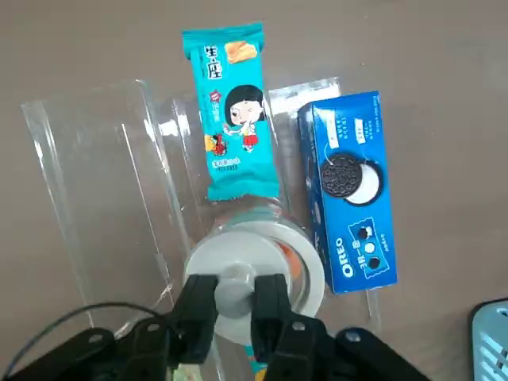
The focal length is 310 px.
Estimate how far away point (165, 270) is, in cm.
35.4
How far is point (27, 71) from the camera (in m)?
0.318
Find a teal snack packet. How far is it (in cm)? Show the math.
Position in the image: (225, 55)
Opposite edges: (222, 28), (239, 196)
Size in pixels = √((239 - 222)² + (196 - 28)²) = 169 px
True size ≈ 11.9 cm
Distance from the camera = focal length × true size / size in pixels = 310 × 11.9 / 169 = 21.8 cm
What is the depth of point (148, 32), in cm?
32.1
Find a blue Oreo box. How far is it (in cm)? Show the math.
Position in the image: (341, 128)
Opposite edges: (337, 98), (361, 289)
Size in pixels = √((361 - 337)² + (289 - 98)²) = 193 px
True size ≈ 17.3 cm
Distance from the camera = focal length × true size / size in pixels = 310 × 17.3 / 193 = 27.8 cm
